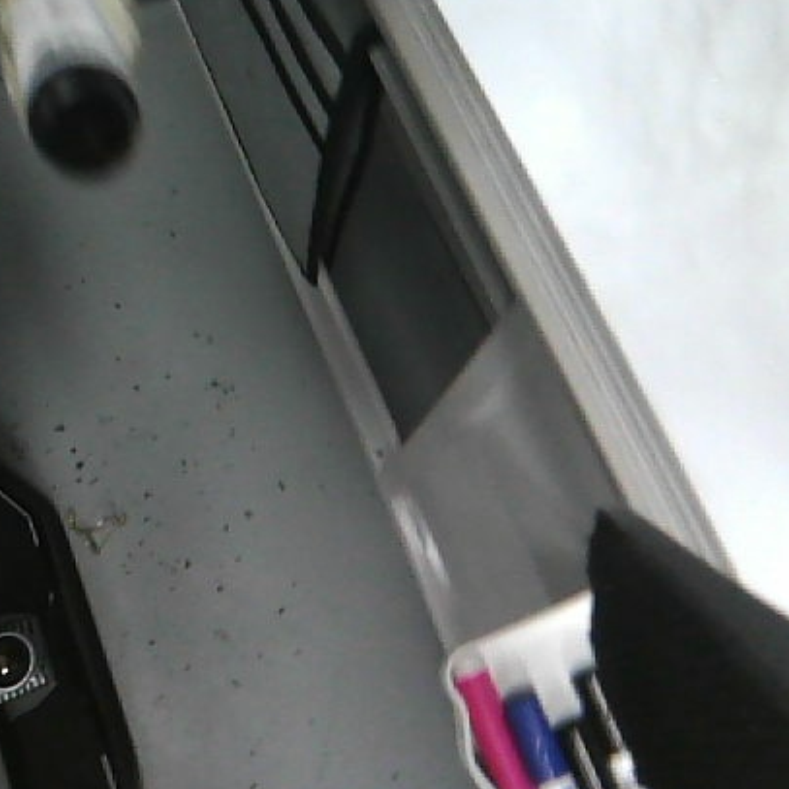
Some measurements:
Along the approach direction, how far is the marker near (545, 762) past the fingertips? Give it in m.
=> In the pointing direction, the distance still to close between the jaws and the marker near (545, 762) is 0.191 m.
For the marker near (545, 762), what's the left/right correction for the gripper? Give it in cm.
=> The lateral move that lines the hand up with the marker near (545, 762) is 10.3 cm to the right.
